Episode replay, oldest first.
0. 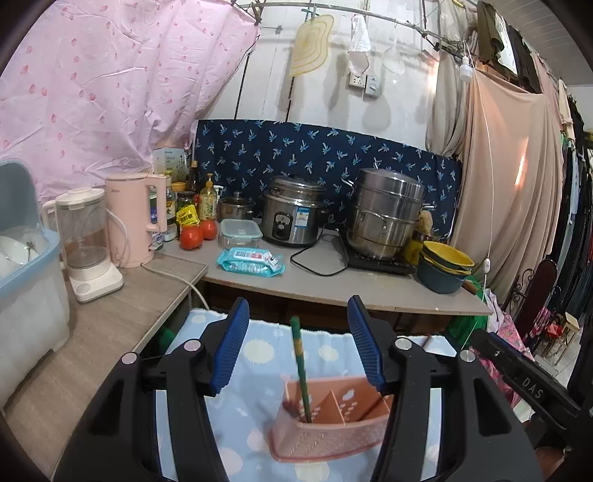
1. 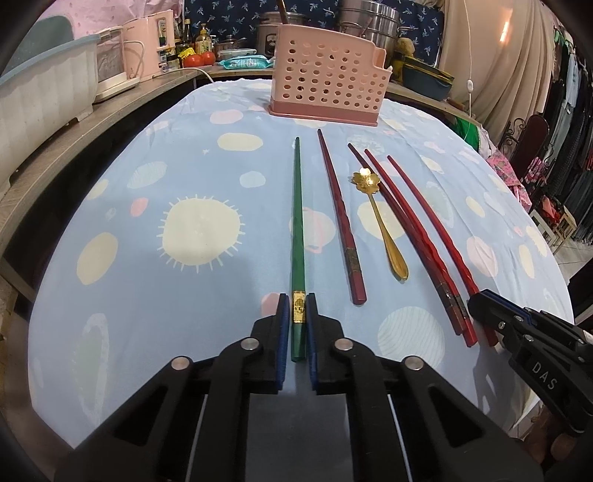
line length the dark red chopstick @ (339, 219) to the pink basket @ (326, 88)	230 mm
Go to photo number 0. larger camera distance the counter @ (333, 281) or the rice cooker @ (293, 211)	The rice cooker
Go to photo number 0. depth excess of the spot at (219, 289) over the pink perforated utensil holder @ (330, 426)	509 mm
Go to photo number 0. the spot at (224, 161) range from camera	1093 mm
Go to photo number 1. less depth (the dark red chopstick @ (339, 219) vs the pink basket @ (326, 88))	The dark red chopstick
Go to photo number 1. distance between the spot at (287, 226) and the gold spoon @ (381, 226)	76 mm
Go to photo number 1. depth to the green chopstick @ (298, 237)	158 mm
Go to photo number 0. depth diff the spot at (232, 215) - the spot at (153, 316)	636 mm
